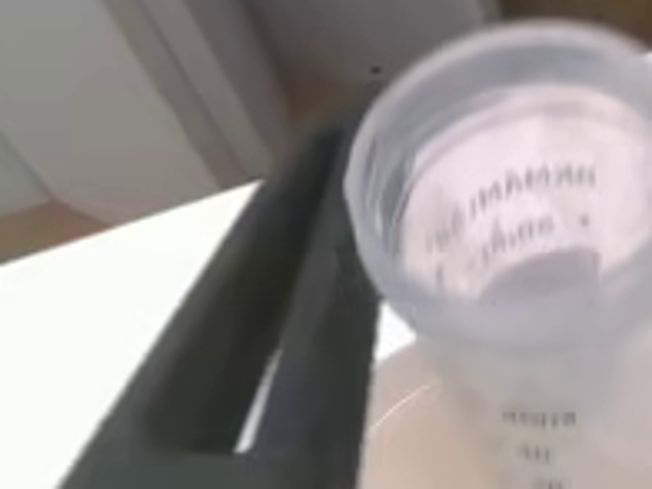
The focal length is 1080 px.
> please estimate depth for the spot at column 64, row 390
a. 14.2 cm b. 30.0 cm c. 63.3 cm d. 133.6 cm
b.
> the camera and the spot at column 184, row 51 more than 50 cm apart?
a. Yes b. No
a.
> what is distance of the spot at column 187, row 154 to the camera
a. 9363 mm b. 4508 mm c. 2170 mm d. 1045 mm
d.
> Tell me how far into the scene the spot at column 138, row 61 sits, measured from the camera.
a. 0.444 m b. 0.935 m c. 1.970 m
b.
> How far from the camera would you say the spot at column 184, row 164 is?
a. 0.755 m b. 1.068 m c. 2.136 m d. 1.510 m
b.
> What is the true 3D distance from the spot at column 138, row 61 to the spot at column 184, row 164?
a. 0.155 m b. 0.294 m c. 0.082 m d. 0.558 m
a.
